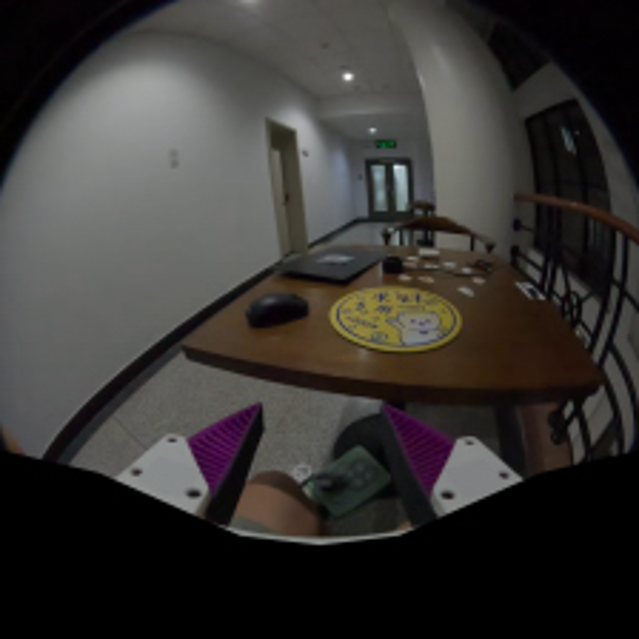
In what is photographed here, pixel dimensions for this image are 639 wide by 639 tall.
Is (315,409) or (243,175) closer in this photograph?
(315,409)

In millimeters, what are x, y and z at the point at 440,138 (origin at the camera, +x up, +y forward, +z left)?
(1387, 1357, -928)

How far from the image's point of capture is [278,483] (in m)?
0.38

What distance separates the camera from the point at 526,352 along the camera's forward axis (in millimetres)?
264

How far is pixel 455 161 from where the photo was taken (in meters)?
1.34

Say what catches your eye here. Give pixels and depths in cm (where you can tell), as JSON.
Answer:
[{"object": "black mouse", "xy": [275, 309], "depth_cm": 40.9}, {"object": "brown wooden table", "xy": [457, 366], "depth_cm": 27.0}, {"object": "dark railing", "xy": [586, 272]}]

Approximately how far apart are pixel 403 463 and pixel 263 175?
10.491 feet

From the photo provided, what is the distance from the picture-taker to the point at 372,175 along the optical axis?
6.15 meters

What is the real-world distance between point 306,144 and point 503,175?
11.369 ft

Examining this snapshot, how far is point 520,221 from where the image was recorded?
1196 millimetres

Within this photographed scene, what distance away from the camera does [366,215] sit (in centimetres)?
677.2

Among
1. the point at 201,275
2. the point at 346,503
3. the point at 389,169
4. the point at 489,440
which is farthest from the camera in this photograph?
the point at 389,169

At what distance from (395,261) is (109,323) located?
171.9 cm

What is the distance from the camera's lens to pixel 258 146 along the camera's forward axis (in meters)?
2.38

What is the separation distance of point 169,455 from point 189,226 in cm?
217.5

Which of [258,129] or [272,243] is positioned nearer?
[258,129]

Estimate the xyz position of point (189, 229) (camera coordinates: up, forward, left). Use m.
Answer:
(0.753, 1.811, 1.102)

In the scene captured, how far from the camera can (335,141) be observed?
15.493 feet
